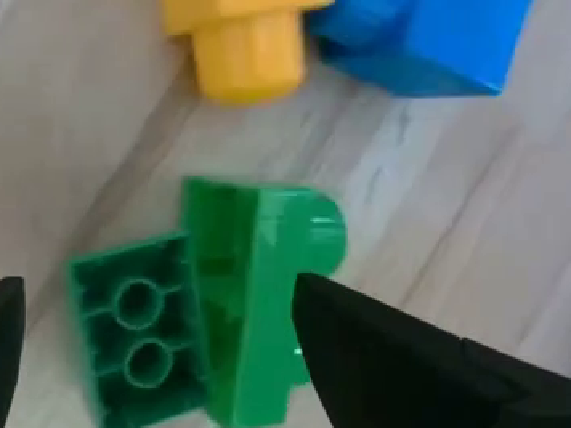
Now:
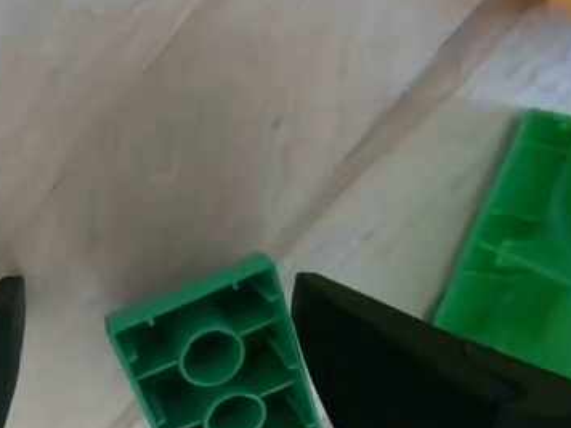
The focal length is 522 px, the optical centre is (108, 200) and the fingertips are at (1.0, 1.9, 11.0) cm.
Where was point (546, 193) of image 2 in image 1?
[229, 236]
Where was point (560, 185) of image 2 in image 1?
[237, 230]
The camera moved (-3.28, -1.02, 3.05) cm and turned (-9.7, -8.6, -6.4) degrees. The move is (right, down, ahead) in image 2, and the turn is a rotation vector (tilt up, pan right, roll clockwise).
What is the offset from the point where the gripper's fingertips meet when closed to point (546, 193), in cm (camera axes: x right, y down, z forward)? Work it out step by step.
Match in image 1: (229, 236)
Lens distortion: small
Without the rotation = (229, 236) rotated by (9.7, 8.6, 6.4) degrees = (315, 166)
Shift in x = 315 − 546 = -231 px
Pixels from centre = 315 − 108 = 207 px
Depth = (focal length × move right − pixels from centre × move ahead) ÷ shift = (522 × (-3.28) − 207 × 3.05) ÷ (-231) = (-1712.16 − 631.35) ÷ (-231) = -2343.51 ÷ (-231) = 10.1 cm
Right of the camera = (x − centre x) × depth ÷ focal length = (546 − 108) × 10.1 ÷ 522 = 8.5 cm
Down from the camera = (y − centre y) × depth ÷ focal length = (193 − 200) × 10.1 ÷ 522 = -0.1 cm
From the fingertips = (right, down, depth) − fingertips = (8.5, -0.1, 10.1) − (1.0, 1.9, 11.0) = (7.5, -2.0, -0.9) cm
If I closed now, would that point be between the fingertips? no
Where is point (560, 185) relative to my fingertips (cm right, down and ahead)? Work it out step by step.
Match in image 1: (237, 230)
Lens distortion: small
Without the rotation = (237, 230) rotated by (9.7, 8.6, 6.4) degrees = (325, 160)
Shift in x = 325 − 560 = -235 px
Pixels from centre = 325 − 108 = 217 px
Depth = (focal length × move right − pixels from centre × move ahead) ÷ shift = (522 × (-3.28) − 217 × 3.05) ÷ (-235) = (-1712.16 − 661.85) ÷ (-235) = -2374.01 ÷ (-235) = 10.1 cm
Right of the camera ≈ 8.9 cm
Down from the camera ≈ -0.3 cm
From the fingertips = (right, down, depth) − fingertips = (8.9, -0.3, 10.1) − (1.0, 1.9, 11.0) = (7.9, -2.2, -0.9) cm
If I closed now, would that point be between the fingertips? no
